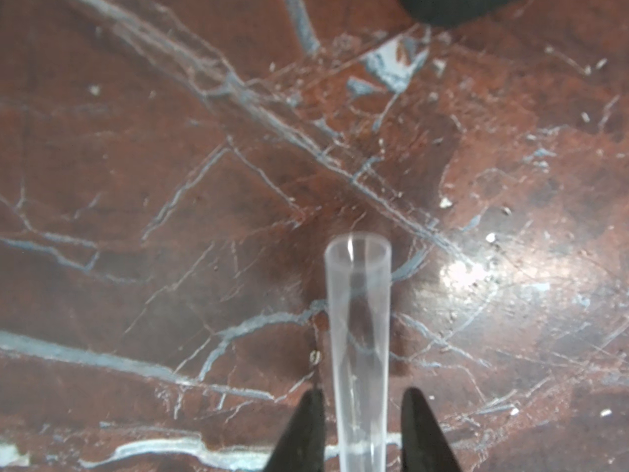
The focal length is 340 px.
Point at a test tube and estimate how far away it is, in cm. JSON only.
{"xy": [359, 253], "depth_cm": 8.7}
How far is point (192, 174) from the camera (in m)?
0.08
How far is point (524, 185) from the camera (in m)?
0.08
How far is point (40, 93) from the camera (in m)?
0.07
